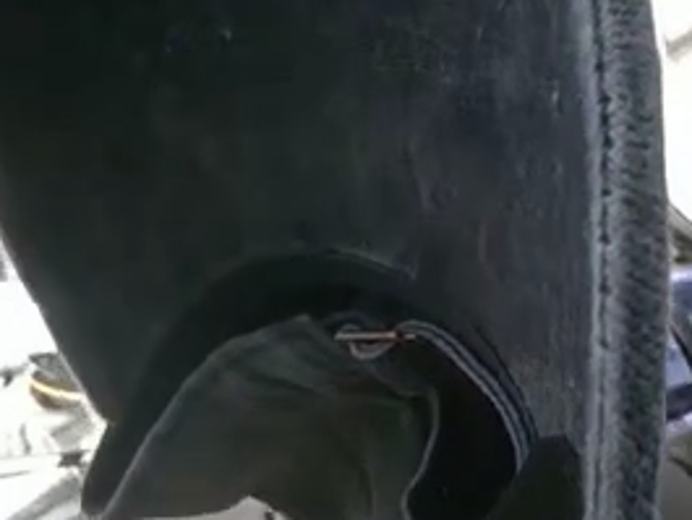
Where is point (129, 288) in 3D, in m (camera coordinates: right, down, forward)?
(-0.041, 0.006, 0.173)

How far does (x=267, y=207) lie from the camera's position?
16.7 centimetres

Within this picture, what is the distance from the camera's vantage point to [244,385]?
16.5 cm

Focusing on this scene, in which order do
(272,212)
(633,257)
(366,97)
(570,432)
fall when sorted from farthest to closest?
(272,212), (366,97), (570,432), (633,257)

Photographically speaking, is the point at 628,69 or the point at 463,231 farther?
the point at 463,231

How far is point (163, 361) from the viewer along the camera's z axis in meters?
0.173

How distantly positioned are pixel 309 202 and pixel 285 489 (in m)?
0.058

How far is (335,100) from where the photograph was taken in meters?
0.150

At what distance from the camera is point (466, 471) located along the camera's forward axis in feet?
0.485

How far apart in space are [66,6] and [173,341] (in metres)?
0.062

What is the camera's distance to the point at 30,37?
0.156m

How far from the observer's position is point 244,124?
0.161 metres

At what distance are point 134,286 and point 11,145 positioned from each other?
3.2cm

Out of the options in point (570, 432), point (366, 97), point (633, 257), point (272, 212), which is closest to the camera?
point (633, 257)

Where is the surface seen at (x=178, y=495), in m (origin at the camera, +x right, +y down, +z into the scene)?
(-0.032, 0.047, 0.173)

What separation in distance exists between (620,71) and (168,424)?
4.78 inches

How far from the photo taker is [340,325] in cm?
15.9

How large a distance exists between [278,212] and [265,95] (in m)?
0.022

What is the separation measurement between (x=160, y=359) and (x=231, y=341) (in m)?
0.019

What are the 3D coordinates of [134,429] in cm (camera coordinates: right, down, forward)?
(-4.0, 3.3, 17.1)

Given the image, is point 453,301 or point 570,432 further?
point 453,301

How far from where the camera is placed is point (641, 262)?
68 mm

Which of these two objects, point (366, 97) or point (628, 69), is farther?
point (366, 97)
